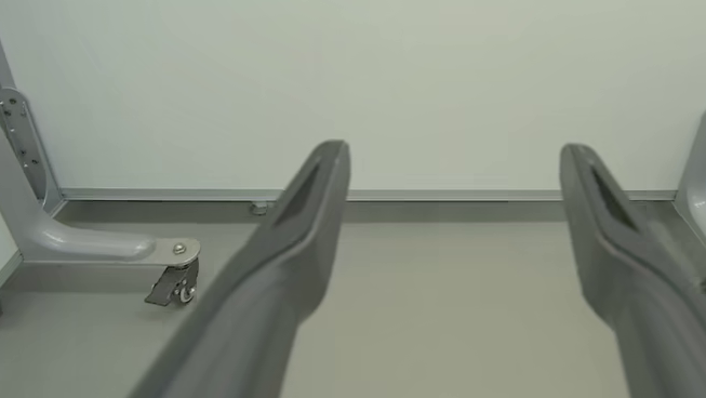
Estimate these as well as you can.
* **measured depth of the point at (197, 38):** 71.9 centimeters
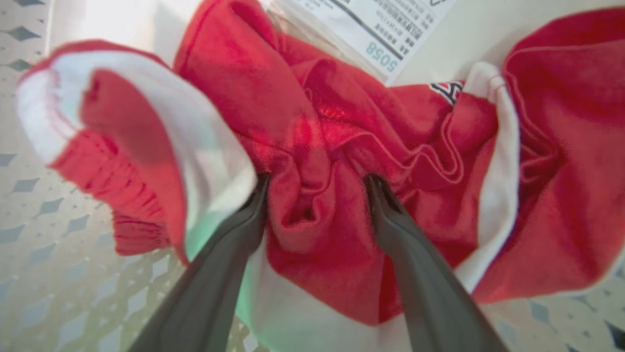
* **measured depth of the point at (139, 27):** 11.4 centimeters
